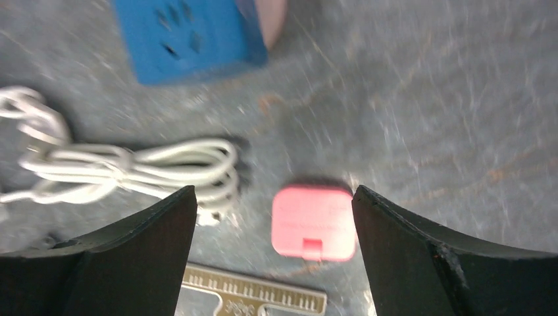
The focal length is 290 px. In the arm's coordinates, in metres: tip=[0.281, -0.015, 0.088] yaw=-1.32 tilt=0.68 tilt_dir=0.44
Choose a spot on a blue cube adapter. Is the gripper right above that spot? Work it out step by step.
Blue cube adapter: pixel (194, 41)
Where the gripper would land: (291, 157)
Gap right in the image ≈ -0.037 m
Gap up in the image ≈ 0.073 m
Image right, in the arm's axes = (cos(yaw), sin(yaw)) = (cos(-1.32), sin(-1.32)) = (0.248, -0.969)
Image up, in the arm's axes = (-sin(yaw), cos(yaw)) = (0.969, 0.248)
Move = gap right × image right + gap up × image up = -0.037 × (0.248, -0.969) + 0.073 × (0.969, 0.248) = (0.062, 0.054) m
Goal = tip + move = (0.281, -0.015) + (0.062, 0.054) = (0.343, 0.039) m
Distance to move = √(0.062² + 0.054²) = 0.082 m
Lined up (within 0.02 m)? 0.082 ≥ 0.02, so no
